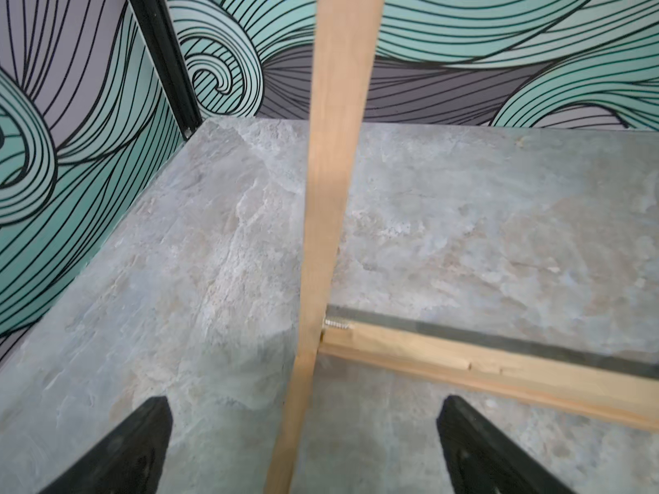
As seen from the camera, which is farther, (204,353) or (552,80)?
(552,80)

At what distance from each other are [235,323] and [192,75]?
1.240ft

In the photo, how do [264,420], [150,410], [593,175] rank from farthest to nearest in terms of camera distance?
1. [593,175]
2. [264,420]
3. [150,410]

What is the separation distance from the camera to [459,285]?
224mm

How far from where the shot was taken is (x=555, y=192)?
0.295 meters

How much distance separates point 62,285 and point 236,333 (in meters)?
0.224

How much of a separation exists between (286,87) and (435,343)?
0.379 m

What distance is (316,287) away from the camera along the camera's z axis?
113mm

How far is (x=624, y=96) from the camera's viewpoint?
376 mm

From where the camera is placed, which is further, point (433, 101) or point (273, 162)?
point (433, 101)

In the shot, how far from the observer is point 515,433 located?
0.162 meters

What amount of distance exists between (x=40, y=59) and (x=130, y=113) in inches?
3.99

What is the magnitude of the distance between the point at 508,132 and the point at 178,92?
17.56 inches

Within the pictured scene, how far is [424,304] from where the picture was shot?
212mm

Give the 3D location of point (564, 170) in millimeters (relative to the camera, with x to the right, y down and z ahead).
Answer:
(243, -75, 318)

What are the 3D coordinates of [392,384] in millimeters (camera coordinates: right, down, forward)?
(38, 80, 176)

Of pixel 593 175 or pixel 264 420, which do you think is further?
pixel 593 175

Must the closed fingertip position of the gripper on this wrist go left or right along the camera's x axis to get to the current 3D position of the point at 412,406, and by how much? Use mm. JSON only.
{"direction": "right", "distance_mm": 58}

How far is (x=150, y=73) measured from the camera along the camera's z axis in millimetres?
352

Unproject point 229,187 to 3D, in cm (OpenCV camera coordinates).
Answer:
(-11.2, -6.2, 29.8)

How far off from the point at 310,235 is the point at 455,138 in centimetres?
33.2

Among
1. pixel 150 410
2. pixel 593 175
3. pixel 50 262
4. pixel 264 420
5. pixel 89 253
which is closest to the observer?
pixel 150 410

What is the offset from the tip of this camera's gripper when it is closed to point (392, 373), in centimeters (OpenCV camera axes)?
(4.9, 2.3, 8.5)

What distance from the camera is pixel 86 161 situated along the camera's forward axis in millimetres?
275

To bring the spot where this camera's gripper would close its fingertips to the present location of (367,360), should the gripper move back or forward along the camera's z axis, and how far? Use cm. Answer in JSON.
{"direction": "forward", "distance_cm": 7.5}

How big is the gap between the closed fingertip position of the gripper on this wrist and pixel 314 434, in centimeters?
7.9

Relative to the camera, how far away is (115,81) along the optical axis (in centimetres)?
30.1
